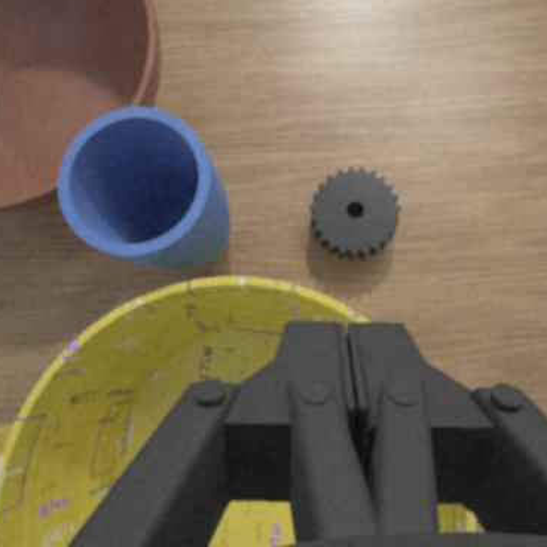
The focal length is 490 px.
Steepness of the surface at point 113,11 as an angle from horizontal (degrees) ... 51
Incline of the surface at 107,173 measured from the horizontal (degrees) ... 88
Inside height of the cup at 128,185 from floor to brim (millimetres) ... 78
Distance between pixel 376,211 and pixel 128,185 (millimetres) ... 108
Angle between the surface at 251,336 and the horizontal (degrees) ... 2
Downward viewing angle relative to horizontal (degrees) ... 81
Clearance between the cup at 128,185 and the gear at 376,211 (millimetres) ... 36
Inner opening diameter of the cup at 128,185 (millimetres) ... 44
